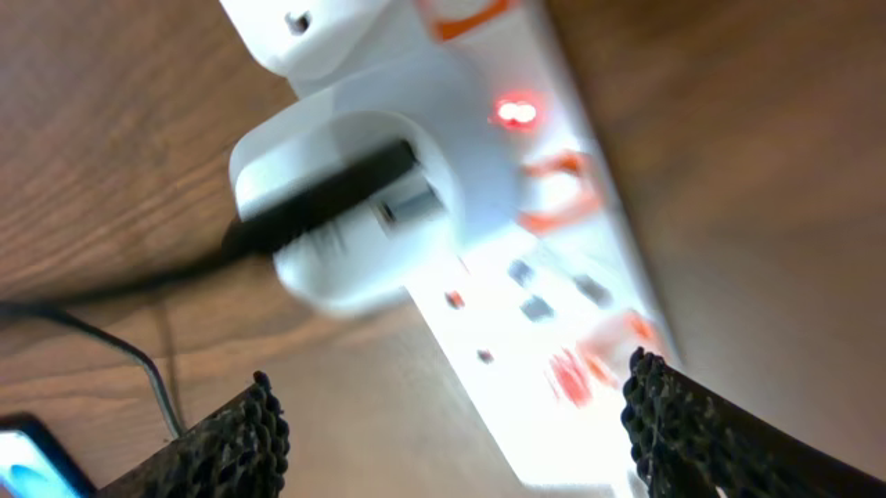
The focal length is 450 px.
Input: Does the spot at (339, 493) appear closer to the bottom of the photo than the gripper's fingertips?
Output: Yes.
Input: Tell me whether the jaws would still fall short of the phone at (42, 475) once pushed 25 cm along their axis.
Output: No.
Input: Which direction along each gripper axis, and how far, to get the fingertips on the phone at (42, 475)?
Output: Left 26.1 cm, down 18.6 cm and forward 13.0 cm.
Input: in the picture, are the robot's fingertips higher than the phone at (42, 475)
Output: Yes.
